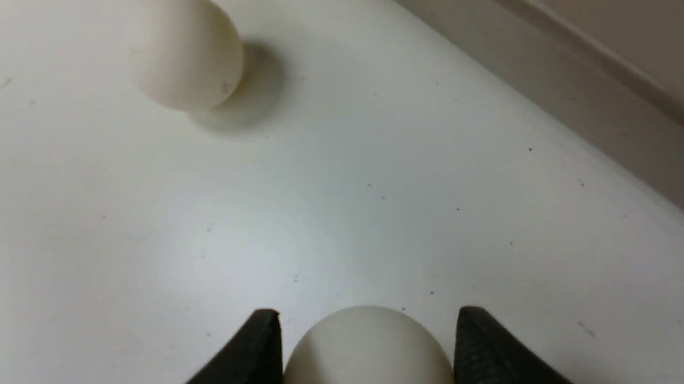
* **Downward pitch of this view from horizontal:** 69 degrees
